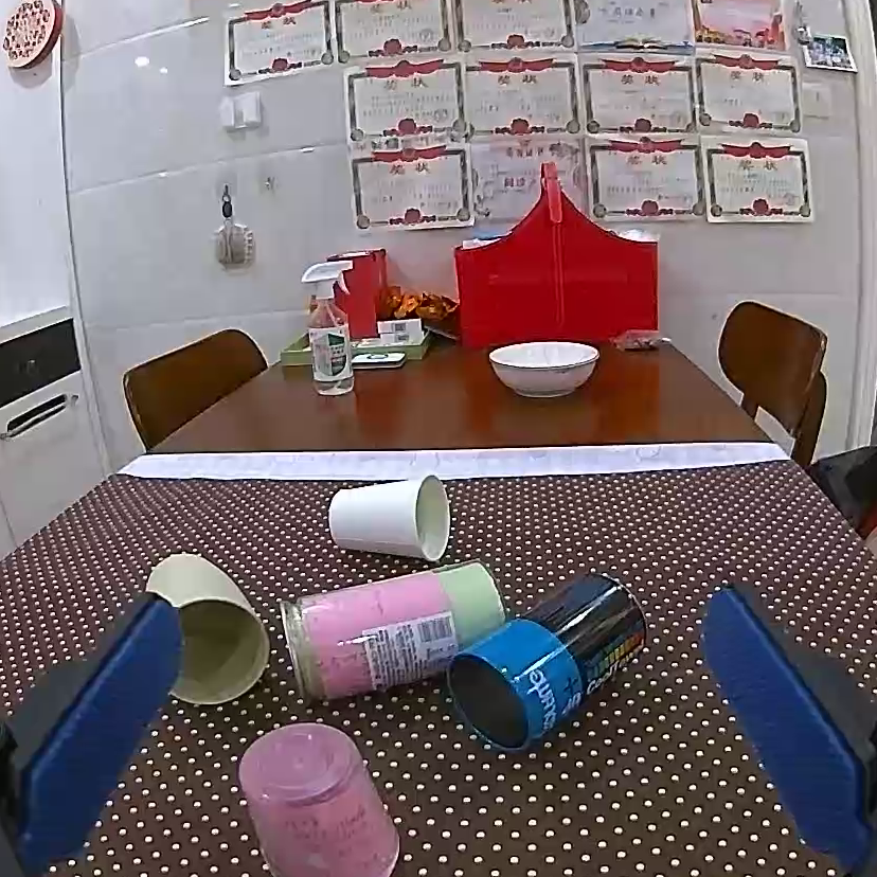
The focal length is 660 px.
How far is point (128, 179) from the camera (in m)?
1.523
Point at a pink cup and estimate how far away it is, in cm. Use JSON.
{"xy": [320, 818], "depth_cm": 23.2}
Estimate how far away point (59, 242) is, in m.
1.571
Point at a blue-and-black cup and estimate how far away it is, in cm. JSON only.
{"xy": [546, 662], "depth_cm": 32.7}
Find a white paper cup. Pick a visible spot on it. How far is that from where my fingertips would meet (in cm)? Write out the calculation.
Where the fingertips would meet: at (447, 590), depth ~ 12.9 cm
White paper cup: at (392, 516), depth ~ 53.0 cm
Ahead = object depth - fingertip depth = 53.0 - 12.9 = 40.1 cm
Right of the fingertips ~ -4.2 cm
Down from the fingertips ~ 5.0 cm
Distance = sqrt(ahead**2 + right**2 + down**2) = sqrt(40.1**2 + (-4.2)**2 + 5.0**2) = 40.6 cm
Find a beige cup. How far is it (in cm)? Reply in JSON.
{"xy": [217, 636], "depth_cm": 41.4}
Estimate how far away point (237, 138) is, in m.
1.465
